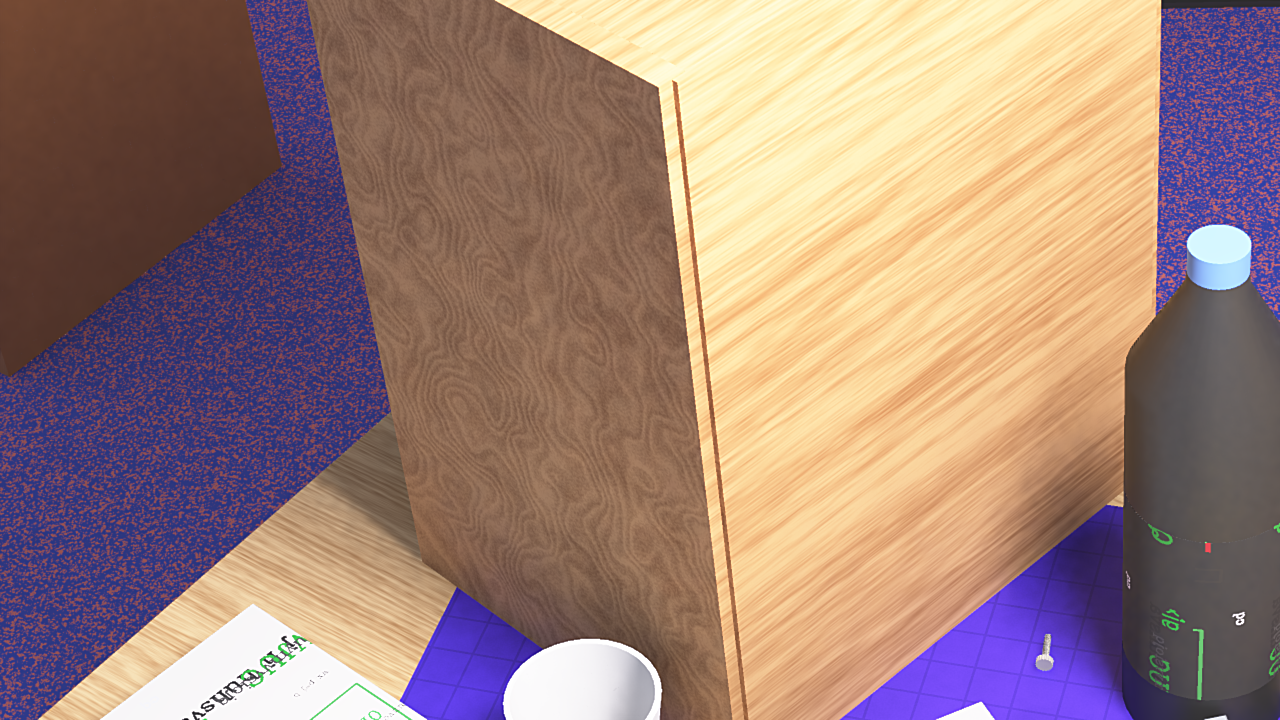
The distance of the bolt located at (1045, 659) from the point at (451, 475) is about 0.35 m.
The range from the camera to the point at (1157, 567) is 1.50 m.
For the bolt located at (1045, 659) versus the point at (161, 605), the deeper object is the point at (161, 605).
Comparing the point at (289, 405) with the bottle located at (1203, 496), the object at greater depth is the point at (289, 405).
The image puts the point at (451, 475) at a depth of 1.65 m.
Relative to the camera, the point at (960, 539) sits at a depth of 1.62 m.
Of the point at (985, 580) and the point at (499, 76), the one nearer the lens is the point at (499, 76).
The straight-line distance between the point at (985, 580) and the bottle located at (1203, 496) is 0.23 m.
